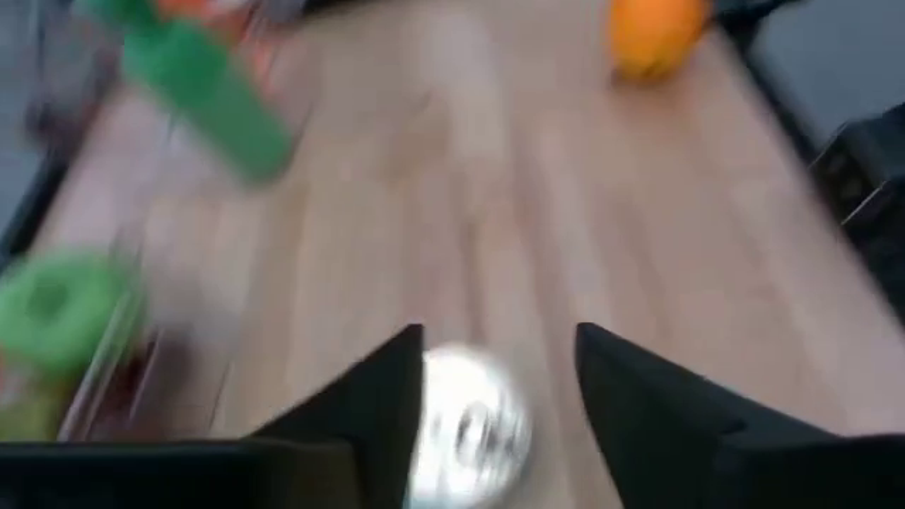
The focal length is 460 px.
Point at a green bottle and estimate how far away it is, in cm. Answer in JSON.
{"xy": [177, 61], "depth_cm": 35.0}
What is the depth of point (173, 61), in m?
0.35
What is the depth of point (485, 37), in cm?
47.8
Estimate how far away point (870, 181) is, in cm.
24.6
